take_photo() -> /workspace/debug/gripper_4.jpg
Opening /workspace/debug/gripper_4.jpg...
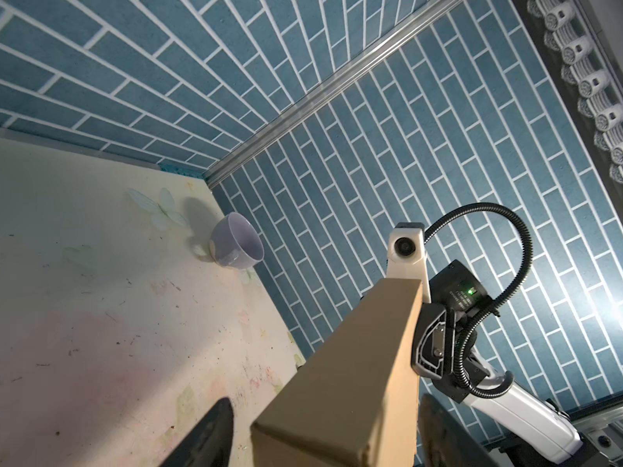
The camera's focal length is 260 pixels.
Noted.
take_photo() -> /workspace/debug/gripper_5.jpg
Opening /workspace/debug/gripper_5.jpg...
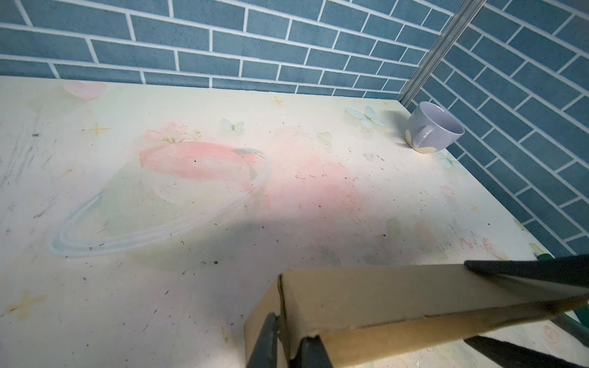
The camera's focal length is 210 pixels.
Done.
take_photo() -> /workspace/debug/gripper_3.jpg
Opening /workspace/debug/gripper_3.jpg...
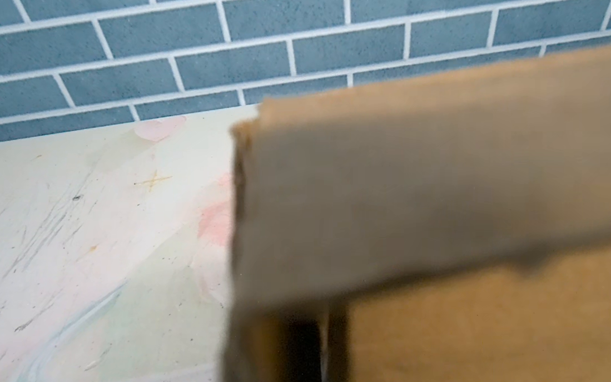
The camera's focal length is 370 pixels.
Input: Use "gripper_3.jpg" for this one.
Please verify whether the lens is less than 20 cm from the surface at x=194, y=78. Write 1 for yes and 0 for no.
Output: 0
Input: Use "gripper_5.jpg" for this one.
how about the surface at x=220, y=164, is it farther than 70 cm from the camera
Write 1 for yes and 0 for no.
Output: 0
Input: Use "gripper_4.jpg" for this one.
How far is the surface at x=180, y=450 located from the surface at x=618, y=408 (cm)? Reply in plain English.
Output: Around 102.2 cm.
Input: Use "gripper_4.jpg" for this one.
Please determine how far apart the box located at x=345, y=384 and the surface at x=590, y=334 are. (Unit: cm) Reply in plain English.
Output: That's roughly 89.1 cm.
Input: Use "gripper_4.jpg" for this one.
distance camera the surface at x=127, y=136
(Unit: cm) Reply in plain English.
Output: The camera is 49.4 cm from the surface at x=127, y=136.
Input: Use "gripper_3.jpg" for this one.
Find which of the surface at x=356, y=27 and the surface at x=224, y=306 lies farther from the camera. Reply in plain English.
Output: The surface at x=356, y=27 is the more distant one.
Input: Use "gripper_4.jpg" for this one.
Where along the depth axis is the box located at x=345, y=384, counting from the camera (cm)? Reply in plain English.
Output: 10.2 cm or so.
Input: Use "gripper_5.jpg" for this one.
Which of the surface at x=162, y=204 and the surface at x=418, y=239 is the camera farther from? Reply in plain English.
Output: The surface at x=418, y=239 is further.
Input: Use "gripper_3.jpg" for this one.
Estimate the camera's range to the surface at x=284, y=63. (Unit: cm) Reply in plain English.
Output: Around 43.1 cm.
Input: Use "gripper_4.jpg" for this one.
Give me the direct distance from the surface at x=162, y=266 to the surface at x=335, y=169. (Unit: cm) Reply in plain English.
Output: They're about 47.3 cm apart.
